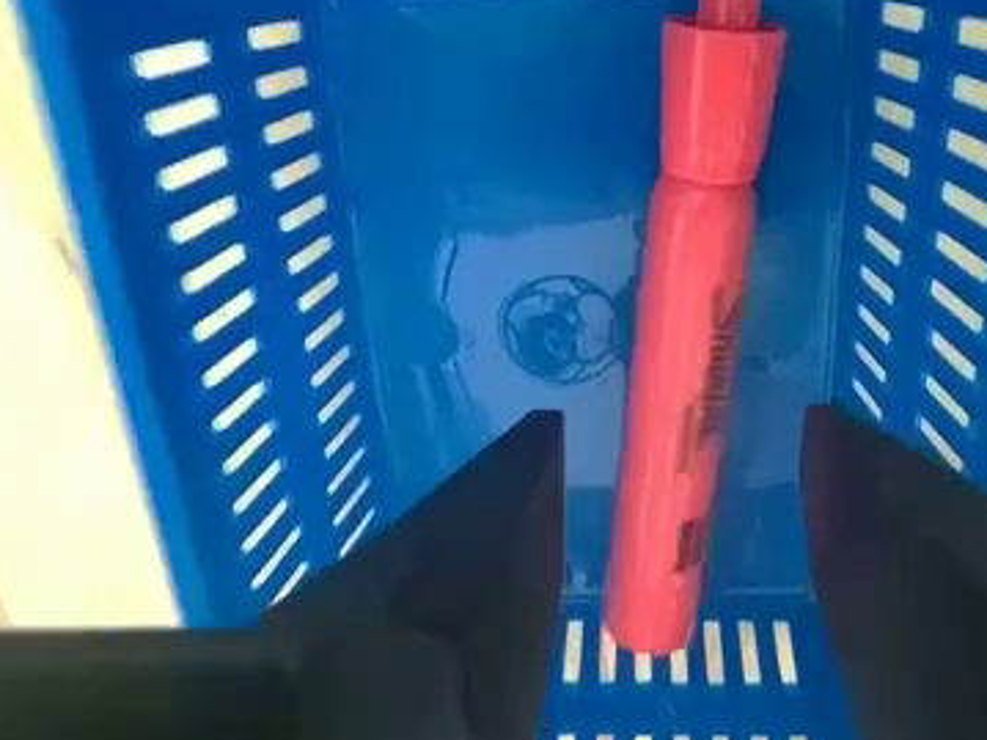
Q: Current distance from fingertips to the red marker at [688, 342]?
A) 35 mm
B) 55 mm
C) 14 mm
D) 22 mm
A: A
